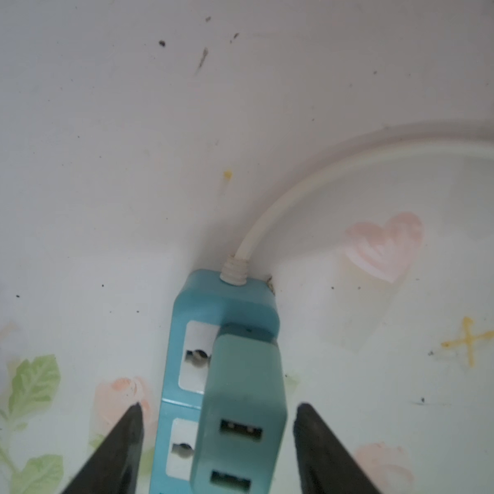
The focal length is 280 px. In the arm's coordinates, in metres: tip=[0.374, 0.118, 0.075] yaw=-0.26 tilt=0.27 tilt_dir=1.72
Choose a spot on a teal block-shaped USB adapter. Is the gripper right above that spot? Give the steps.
Teal block-shaped USB adapter: at (242, 411)
Spot straight below the gripper: (221, 416)
Error right in the image ≈ 0.008 m
Error up in the image ≈ 0.010 m
Image right, in the arm's axes = (cos(yaw), sin(yaw)) = (cos(-0.26), sin(-0.26)) = (0.966, -0.257)
Image up, in the arm's axes = (-sin(yaw), cos(yaw)) = (0.257, 0.966)
Move = error right × image right + error up × image up = 0.008 × (0.966, -0.257) + 0.010 × (0.257, 0.966) = (0.010, 0.008) m
Goal = tip + move = (0.374, 0.118) + (0.010, 0.008) = (0.384, 0.126) m
Distance to move = √(0.010² + 0.008²) = 0.013 m
Lined up (within 0.02 m)? 0.013 < 0.02, so yes
